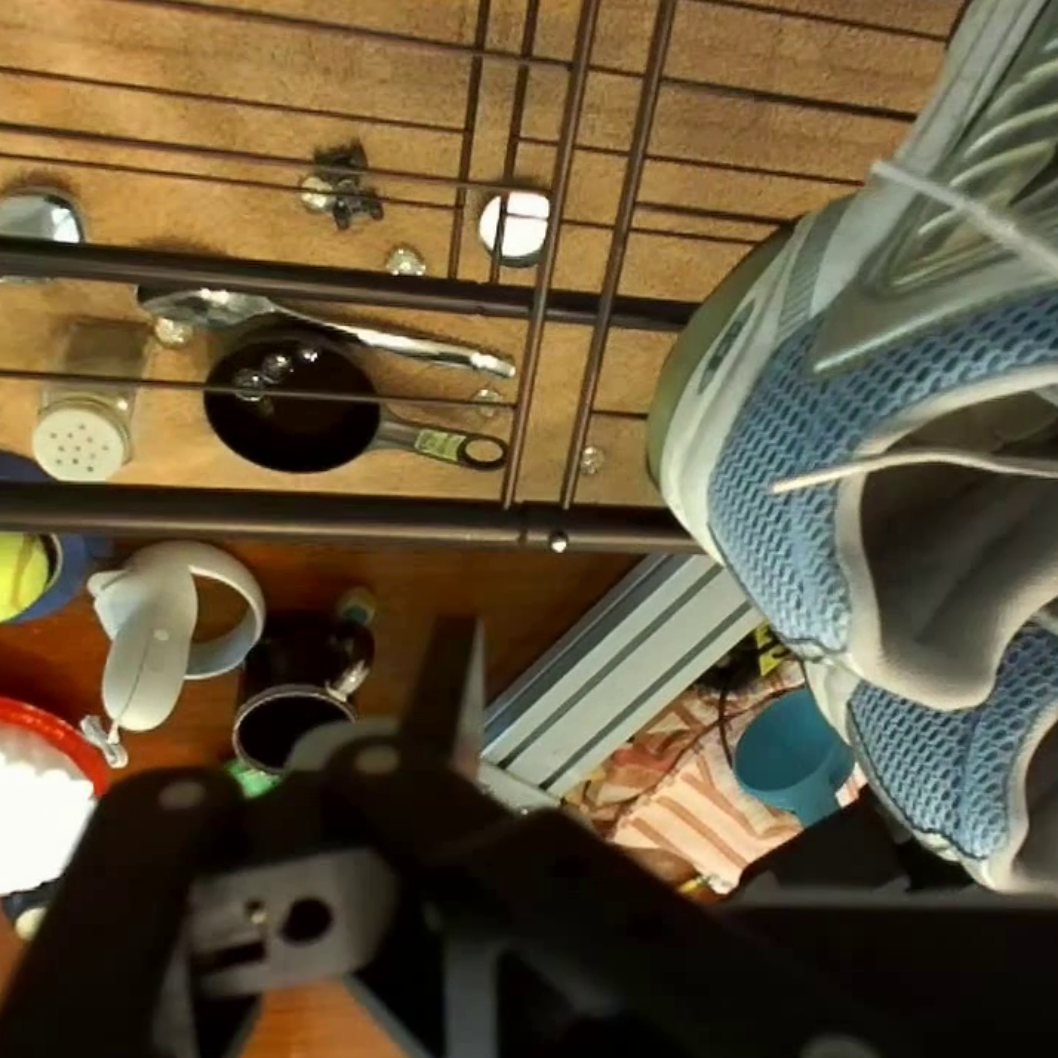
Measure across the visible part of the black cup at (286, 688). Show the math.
True size ≈ 7.2 cm
Opposite edges: (244, 675), (353, 709)
Size in pixels = sqrt((353 - 244)^2 + (709 - 675)^2) = 114 px
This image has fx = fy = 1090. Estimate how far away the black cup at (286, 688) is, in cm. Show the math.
Distance from the camera = focal length * true size / size in pixels = 1090 * 7.2 / 114 = 68.8 cm
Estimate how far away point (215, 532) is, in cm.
29.6
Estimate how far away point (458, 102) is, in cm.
54.2
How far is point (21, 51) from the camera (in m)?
0.496
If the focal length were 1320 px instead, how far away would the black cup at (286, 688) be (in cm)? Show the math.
Distance from the camera = focal length * true size / size in pixels = 1320 * 7.2 / 114 = 83.4 cm
